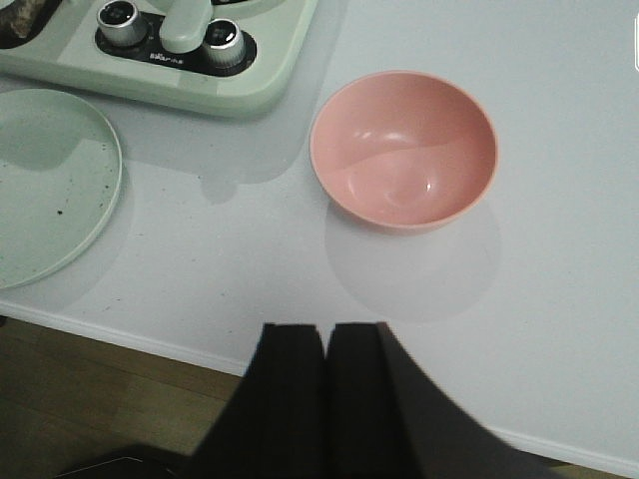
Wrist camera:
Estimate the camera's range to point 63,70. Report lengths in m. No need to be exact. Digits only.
0.40
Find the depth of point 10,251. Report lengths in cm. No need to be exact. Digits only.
38
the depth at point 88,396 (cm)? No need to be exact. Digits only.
116
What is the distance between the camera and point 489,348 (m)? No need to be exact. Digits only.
0.35
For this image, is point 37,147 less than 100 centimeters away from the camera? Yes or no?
yes
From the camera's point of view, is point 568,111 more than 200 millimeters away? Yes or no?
yes
